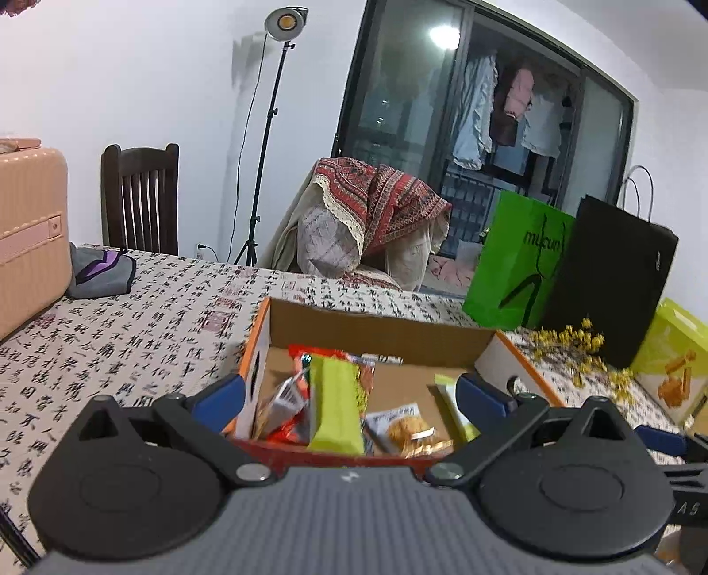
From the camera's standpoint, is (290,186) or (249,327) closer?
(249,327)

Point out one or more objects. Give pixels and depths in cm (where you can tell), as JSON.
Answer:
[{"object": "open cardboard box", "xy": [376, 325], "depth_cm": 42.4}, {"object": "green bar", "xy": [336, 405], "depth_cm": 26.9}, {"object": "biscuit pack", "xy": [405, 427], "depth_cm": 30.4}, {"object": "pink suitcase", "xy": [26, 239]}, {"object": "calligraphy-print cloth", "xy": [132, 335], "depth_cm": 36.3}]

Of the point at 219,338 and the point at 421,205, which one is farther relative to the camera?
the point at 421,205

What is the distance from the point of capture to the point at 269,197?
5.654ft

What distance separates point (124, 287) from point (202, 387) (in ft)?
0.871

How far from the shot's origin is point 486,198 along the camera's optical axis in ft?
9.843

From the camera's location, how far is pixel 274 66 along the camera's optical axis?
4.636ft

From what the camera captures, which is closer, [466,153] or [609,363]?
[609,363]

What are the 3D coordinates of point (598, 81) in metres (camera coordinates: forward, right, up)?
(1.684, 1.982, 1.715)

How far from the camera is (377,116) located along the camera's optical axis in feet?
6.450

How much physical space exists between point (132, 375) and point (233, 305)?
0.220 metres

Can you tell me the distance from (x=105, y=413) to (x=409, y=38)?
2421 millimetres

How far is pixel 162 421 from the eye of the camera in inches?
2.97

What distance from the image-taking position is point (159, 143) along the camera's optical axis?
884 millimetres

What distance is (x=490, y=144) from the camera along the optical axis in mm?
2342

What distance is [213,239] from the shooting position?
5.655 ft

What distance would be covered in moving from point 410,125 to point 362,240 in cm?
140.0

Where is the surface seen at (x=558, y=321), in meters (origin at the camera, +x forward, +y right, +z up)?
(0.605, 0.437, -0.058)
